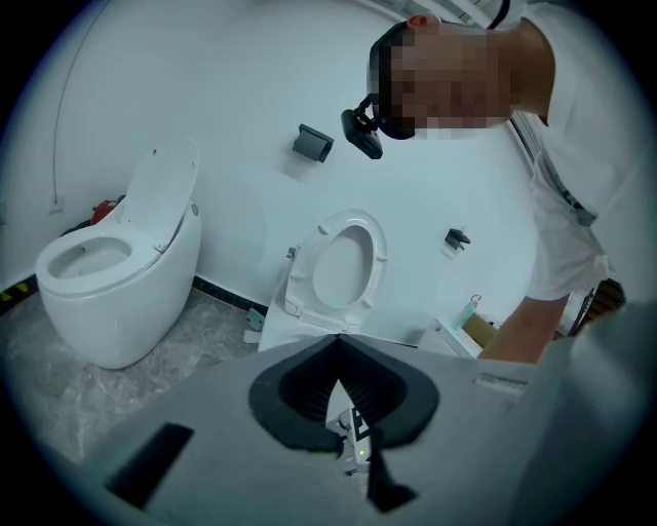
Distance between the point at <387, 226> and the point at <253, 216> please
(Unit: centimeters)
78.2 centimetres
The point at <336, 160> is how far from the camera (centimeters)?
75.4 centimetres
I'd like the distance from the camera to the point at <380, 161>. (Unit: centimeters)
77.8 centimetres
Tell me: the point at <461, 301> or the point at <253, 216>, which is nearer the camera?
the point at <253, 216>
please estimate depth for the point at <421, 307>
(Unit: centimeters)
113.4 centimetres
